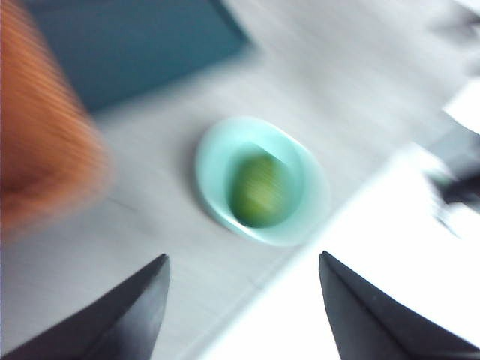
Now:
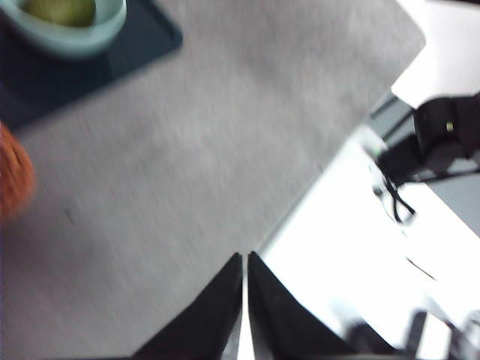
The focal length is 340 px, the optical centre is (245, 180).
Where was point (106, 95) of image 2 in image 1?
[171, 97]
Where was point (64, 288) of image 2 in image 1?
hidden
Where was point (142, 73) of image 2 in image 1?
[206, 78]
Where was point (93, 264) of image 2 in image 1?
hidden
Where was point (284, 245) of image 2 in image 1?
hidden
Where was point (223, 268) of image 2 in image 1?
on the gripper
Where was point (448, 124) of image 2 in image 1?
out of view
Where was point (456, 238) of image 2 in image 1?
out of view
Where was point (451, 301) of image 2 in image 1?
out of view
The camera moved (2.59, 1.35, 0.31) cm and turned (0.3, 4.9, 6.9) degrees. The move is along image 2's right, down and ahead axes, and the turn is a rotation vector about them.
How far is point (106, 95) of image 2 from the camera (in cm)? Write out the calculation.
In image 1: (171, 97)
Lens distortion: small
Corrected for the turn = (171, 97) rotated by (-0.3, -4.9, -6.9) degrees = (130, 108)
Parallax in x = 130 - 106 = 24 px
Pixels from centre = 130 - 245 = -115 px
Depth = (focal length * move right - pixels from centre * move ahead) / parallax = (340 * 2.59 - (-115) * 0.31) / 24 = (880.6 - (-35.65)) / 24 = 916.25 / 24 = 38.2 cm
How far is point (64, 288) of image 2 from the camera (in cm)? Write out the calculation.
In image 1: hidden, so can't triangulate
Depth ~ 28.3 cm
